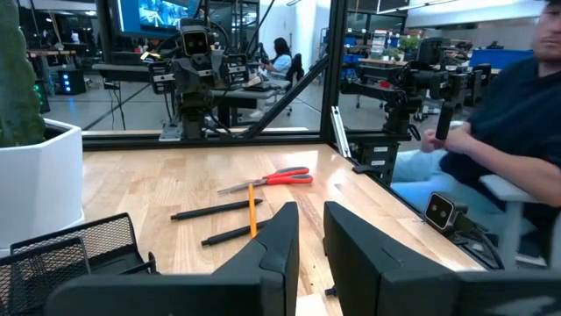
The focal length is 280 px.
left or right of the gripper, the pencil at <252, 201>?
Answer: Looks like left.
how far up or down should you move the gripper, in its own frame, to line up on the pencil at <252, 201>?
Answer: Move 15.8 cm down.
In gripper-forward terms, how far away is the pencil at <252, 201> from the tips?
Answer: Around 30.4 cm to go.
